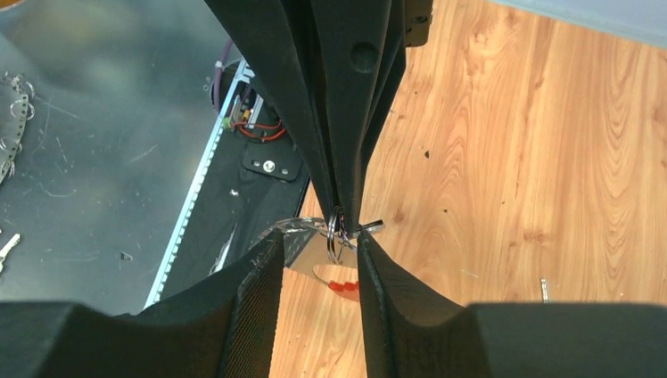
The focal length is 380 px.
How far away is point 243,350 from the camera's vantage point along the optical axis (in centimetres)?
7.9

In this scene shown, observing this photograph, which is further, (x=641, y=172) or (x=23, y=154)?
(x=641, y=172)

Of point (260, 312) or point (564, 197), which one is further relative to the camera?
point (564, 197)

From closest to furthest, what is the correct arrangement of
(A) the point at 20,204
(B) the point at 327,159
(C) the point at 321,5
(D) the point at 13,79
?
1. (C) the point at 321,5
2. (B) the point at 327,159
3. (A) the point at 20,204
4. (D) the point at 13,79

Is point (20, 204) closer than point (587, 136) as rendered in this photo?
Yes

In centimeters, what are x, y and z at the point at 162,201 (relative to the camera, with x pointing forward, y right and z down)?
(44.9, -20.0, 1.5)

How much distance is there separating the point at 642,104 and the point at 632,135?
2.03 inches

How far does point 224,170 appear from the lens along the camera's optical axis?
0.461 meters

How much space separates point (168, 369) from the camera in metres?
0.051

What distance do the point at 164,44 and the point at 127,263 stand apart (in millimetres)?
283

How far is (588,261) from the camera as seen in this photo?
45.9cm

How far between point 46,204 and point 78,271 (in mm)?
89

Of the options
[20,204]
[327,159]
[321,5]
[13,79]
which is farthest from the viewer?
[13,79]

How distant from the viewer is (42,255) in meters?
0.429

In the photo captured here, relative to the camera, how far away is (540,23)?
21.22 inches

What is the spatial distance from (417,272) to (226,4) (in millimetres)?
400

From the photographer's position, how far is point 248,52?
0.106 metres

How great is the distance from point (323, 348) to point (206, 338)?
39.5 centimetres

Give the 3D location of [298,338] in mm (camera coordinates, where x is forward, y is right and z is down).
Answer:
(422, -39, 164)

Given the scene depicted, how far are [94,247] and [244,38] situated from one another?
0.427 m

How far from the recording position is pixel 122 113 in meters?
0.474

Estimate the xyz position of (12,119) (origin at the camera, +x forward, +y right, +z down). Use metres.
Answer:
(0.461, -0.389, -0.084)

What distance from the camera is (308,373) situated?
1.359 feet
